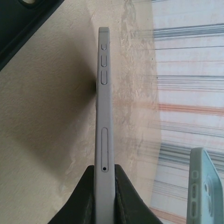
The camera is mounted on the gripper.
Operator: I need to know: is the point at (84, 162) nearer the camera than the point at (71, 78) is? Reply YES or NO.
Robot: NO
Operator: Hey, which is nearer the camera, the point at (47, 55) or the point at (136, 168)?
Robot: The point at (47, 55)
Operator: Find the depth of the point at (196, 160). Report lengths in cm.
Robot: 17 centimeters
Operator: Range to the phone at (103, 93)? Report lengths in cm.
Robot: 10 centimeters
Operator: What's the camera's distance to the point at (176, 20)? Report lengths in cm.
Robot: 38 centimeters
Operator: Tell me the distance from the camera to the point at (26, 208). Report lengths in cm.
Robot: 11 centimeters
